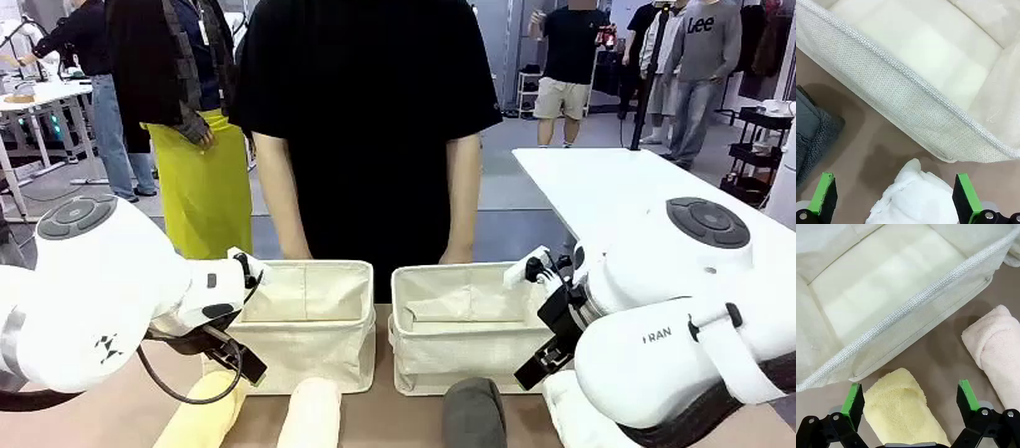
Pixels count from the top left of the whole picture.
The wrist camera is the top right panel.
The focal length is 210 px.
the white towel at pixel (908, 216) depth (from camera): 172mm
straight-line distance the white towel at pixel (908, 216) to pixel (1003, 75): 191mm
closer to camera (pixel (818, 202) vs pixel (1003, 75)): Pixel (818, 202)
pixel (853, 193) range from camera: 226mm
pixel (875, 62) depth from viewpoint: 143mm
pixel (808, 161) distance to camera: 171mm
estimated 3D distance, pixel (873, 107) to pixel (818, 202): 156mm
